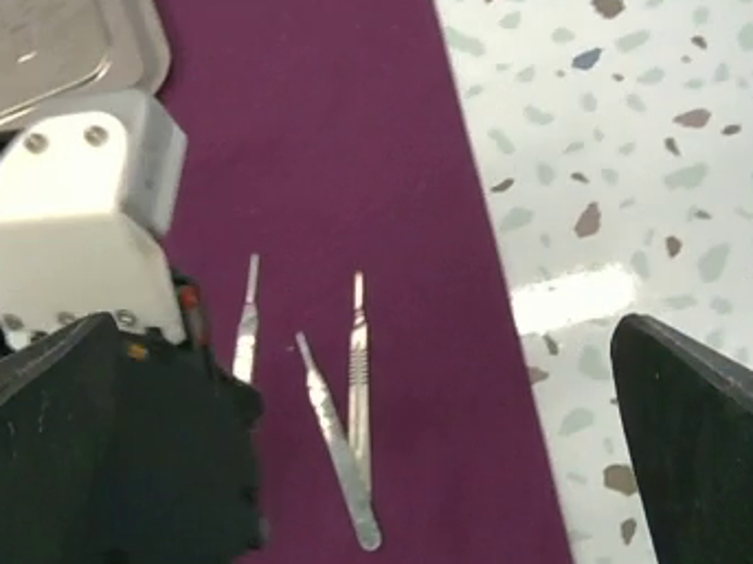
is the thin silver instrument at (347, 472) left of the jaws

yes

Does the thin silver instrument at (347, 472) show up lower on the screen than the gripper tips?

yes

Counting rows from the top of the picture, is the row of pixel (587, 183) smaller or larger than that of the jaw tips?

smaller

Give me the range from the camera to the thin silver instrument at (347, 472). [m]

0.473 metres

